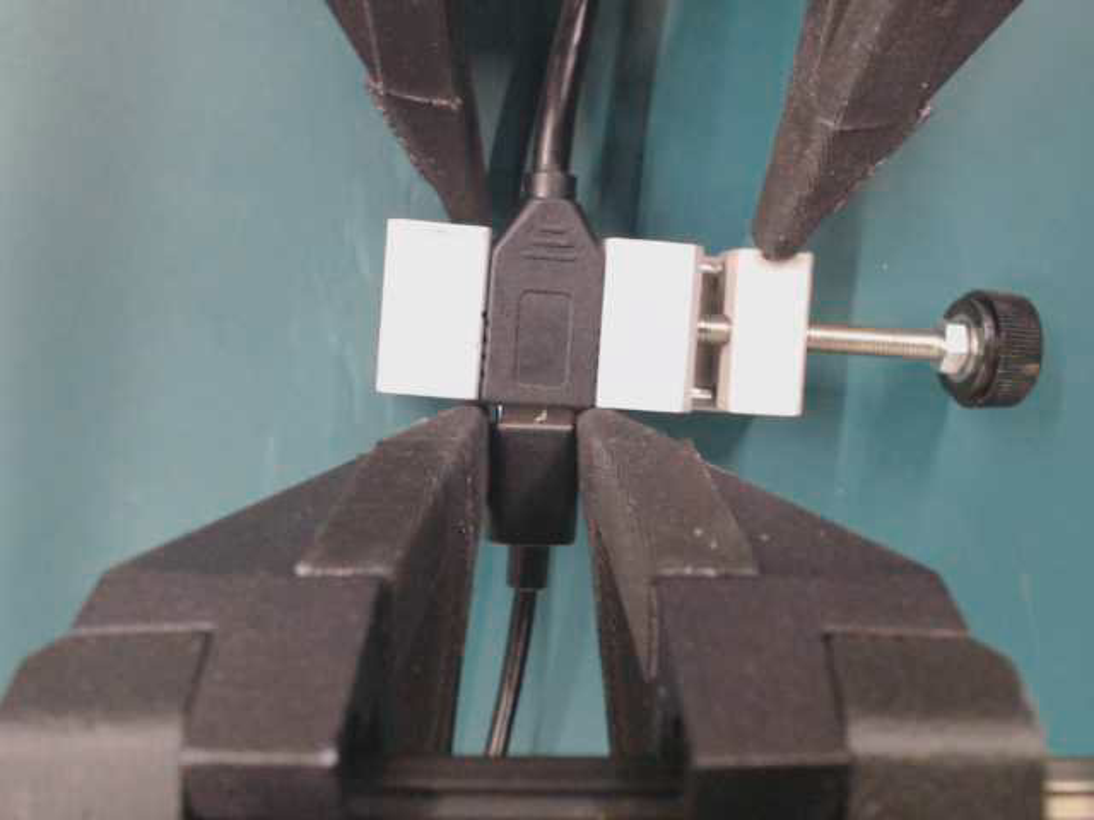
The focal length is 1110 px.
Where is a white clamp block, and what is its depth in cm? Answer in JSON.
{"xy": [761, 368], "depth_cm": 16.1}
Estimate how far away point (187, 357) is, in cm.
17.2
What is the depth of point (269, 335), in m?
0.17
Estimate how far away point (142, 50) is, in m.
0.17
